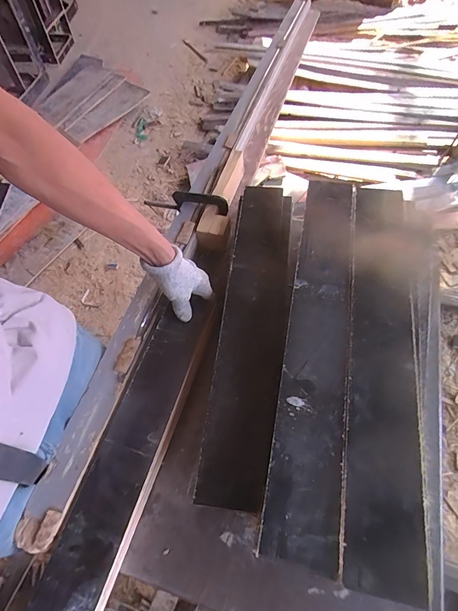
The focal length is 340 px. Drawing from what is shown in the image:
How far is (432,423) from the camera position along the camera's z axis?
55.9 cm

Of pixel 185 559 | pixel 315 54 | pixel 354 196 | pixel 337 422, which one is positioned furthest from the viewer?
pixel 315 54

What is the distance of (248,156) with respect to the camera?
911 mm

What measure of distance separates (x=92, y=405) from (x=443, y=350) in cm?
66.8

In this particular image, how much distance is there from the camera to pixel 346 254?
538mm

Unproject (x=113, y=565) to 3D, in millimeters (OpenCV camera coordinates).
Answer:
(-149, 334, 453)

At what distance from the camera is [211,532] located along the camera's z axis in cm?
50.2

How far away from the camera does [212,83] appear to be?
2.416 metres

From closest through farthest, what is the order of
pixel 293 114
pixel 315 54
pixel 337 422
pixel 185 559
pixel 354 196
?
pixel 337 422, pixel 185 559, pixel 354 196, pixel 293 114, pixel 315 54

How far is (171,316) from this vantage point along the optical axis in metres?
0.613

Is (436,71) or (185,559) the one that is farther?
(436,71)

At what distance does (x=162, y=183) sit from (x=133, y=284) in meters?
0.708

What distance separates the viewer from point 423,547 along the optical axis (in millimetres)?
341

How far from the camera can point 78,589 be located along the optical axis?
0.442 m

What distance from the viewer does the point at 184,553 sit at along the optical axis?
49.1 cm

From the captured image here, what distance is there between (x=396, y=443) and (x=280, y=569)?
247 mm

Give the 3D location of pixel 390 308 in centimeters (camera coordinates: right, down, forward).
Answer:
(22.6, 0.3, 47.1)

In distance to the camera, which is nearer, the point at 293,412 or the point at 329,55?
the point at 293,412

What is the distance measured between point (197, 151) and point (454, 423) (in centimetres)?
193.3

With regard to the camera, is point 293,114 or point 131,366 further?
point 293,114

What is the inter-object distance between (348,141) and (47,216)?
5.543ft

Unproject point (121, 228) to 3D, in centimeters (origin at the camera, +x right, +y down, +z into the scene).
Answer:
(-14.8, -10.8, 47.2)

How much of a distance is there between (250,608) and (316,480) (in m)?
0.224
